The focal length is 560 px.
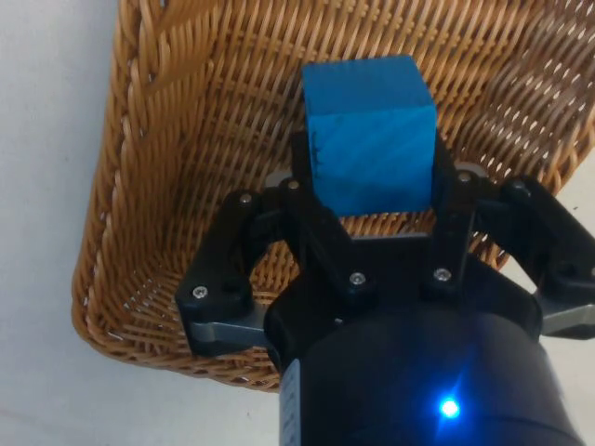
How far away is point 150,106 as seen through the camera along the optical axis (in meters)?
0.224

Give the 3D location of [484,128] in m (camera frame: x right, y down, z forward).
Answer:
(0.087, -0.049, 0.265)

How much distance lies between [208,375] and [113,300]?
67 millimetres

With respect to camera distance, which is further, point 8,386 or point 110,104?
point 8,386

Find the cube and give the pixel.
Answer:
[371,132]

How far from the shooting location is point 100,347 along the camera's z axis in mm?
303

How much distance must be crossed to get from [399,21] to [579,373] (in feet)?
1.051

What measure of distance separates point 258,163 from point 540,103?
0.132 meters

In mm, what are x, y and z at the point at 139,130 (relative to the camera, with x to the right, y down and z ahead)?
(-64, -41, 227)

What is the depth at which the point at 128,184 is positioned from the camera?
0.242m

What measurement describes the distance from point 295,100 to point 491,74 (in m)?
0.091

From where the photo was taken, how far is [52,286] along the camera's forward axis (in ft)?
1.186

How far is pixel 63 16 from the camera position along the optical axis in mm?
253

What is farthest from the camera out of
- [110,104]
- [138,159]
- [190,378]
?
[190,378]

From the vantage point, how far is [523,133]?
24.7 cm

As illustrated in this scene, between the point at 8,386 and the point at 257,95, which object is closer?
the point at 257,95

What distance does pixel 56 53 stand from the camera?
264 mm

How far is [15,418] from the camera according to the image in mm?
456
